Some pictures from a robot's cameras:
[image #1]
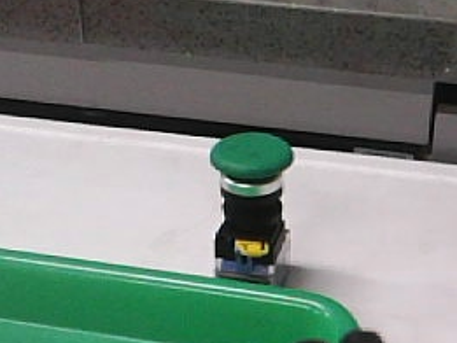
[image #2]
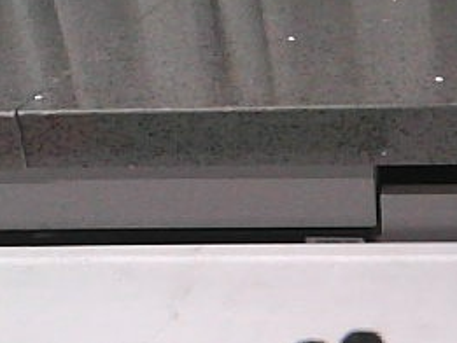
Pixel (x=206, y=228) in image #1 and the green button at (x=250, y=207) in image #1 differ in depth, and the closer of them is the green button at (x=250, y=207) in image #1.
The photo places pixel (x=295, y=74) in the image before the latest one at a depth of five hundred forty-eight millimetres.
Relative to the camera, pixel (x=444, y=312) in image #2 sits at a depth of four hundred seventy-three millimetres.
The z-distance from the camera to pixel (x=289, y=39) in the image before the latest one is five hundred twenty-one millimetres.
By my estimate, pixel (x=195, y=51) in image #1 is five hundred forty-three millimetres from the camera.
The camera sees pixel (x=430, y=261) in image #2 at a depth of five hundred twenty-four millimetres.
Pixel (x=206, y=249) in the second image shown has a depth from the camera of five hundred seventy-two millimetres.
